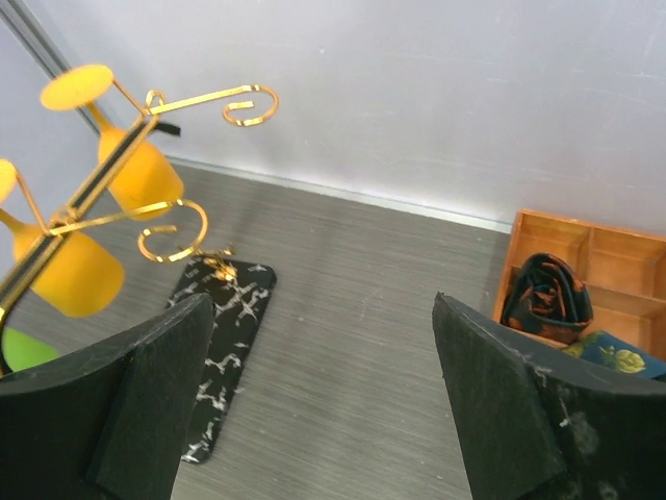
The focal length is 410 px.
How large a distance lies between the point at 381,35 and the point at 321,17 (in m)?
0.070

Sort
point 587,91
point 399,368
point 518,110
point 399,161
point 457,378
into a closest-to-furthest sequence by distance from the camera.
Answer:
point 457,378 < point 587,91 < point 518,110 < point 399,368 < point 399,161

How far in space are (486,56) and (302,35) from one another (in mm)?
207

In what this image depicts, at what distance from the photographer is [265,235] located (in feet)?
2.097

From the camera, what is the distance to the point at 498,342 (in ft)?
0.317

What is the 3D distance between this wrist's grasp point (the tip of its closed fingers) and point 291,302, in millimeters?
425

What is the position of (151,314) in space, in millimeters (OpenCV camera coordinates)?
(-258, 87, 596)

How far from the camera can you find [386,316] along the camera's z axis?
0.536 metres

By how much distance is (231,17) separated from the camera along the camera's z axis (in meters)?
0.486

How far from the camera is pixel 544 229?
1.765 ft

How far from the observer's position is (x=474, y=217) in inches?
23.51

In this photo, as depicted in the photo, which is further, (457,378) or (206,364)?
(206,364)

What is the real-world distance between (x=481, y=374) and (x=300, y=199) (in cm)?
58.3

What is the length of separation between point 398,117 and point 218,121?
30.3 cm

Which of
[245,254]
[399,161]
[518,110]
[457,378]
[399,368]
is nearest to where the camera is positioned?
[457,378]

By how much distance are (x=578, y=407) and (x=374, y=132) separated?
0.525 meters

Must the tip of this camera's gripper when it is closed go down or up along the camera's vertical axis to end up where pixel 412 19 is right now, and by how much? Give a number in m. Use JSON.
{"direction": "up", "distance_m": 0.255}

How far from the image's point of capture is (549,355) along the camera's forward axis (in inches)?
3.47

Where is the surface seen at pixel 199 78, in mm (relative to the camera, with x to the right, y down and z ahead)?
(-187, -257, 593)

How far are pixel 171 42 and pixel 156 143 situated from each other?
260 mm

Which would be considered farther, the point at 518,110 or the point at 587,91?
the point at 518,110

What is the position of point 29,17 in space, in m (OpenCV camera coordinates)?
(-0.448, -0.357, 0.610)

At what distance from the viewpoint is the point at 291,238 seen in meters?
0.629

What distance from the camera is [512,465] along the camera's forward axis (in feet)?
0.283

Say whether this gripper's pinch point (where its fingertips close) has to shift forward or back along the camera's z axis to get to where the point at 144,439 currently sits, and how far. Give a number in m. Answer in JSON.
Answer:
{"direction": "back", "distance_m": 0.054}

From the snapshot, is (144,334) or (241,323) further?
(241,323)

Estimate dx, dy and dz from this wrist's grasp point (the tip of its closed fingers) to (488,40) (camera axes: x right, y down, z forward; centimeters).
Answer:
(16.0, -22.8, 24.7)
